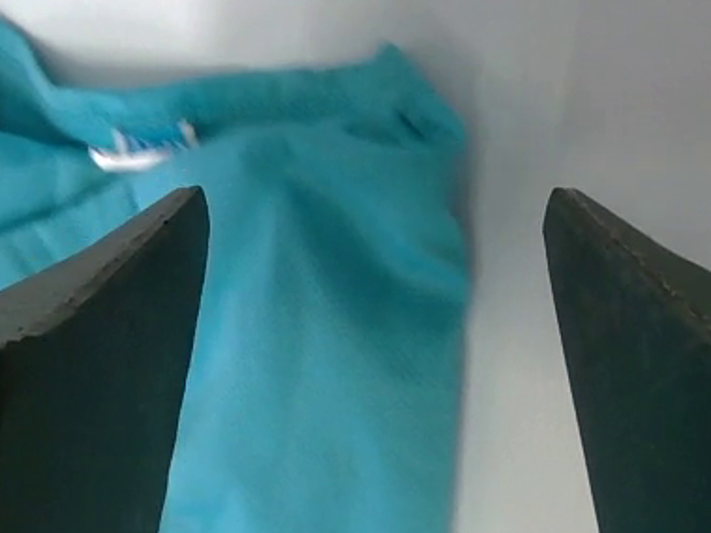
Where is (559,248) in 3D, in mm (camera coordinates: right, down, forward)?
(37, -3, 131)

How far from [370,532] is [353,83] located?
120 millimetres

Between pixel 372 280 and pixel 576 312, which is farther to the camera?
pixel 372 280

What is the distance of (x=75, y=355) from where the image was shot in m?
0.089

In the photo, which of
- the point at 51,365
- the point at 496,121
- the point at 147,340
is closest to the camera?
the point at 51,365

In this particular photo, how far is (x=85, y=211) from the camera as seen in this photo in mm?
215

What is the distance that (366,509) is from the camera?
7.91 inches

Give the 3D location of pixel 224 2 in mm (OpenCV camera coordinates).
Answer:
(-38, -75, 202)

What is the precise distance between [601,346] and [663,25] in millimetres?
80

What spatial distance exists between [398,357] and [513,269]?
0.124 feet

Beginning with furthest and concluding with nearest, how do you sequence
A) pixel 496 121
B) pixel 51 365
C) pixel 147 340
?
1. pixel 496 121
2. pixel 147 340
3. pixel 51 365

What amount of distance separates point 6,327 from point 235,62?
0.138 m

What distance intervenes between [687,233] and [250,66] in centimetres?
12.2

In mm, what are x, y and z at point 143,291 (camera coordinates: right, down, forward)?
(-32, 4, 110)

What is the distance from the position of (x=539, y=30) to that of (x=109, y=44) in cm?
13.5

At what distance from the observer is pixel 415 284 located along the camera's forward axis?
0.182m

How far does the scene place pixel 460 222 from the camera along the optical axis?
17.9cm

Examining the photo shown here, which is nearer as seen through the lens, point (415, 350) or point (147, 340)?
point (147, 340)

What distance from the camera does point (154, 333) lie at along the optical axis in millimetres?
116

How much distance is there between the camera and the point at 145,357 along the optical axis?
0.112m

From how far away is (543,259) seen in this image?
0.560ft

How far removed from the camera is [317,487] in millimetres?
204
